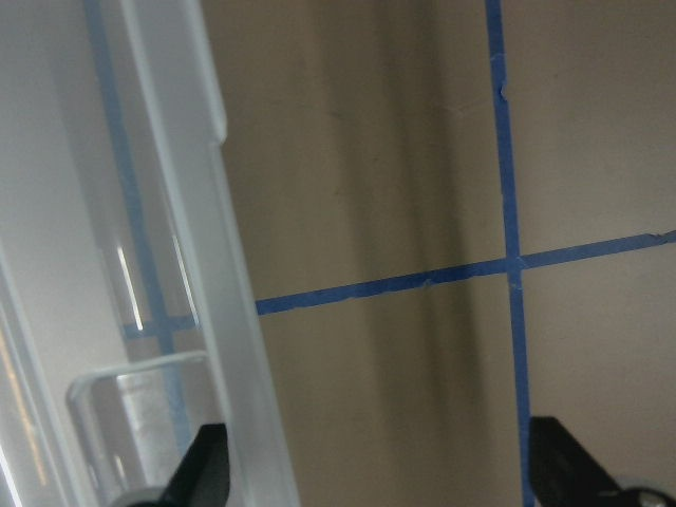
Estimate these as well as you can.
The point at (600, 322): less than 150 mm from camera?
No.

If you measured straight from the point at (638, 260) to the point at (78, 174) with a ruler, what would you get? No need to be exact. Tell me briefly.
Around 376 mm.

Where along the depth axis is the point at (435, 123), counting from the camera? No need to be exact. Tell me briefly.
Roughly 314 mm.

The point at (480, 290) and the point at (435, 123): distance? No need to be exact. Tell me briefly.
Just about 117 mm.

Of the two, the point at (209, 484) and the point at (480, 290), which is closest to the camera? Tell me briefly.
Going with the point at (209, 484).

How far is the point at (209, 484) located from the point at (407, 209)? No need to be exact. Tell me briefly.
Roughly 230 mm.

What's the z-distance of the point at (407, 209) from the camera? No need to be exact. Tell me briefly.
Close to 322 mm.

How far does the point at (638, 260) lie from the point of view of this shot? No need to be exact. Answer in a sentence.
Its depth is about 349 mm.

